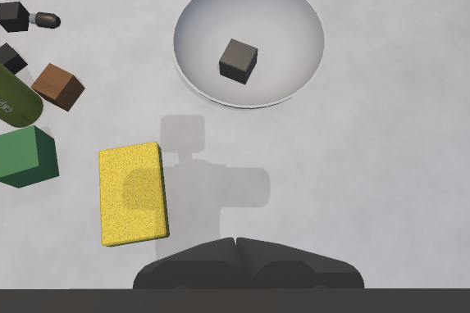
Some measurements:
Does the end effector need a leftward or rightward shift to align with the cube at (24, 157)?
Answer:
left
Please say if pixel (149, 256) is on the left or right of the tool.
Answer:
left
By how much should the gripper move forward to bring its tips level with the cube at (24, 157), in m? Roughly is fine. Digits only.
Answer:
0.27
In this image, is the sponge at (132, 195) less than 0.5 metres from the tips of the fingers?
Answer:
Yes.
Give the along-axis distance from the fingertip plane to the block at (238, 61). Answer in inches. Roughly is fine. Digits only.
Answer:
12
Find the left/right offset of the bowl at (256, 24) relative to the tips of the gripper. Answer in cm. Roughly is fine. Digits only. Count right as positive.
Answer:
5
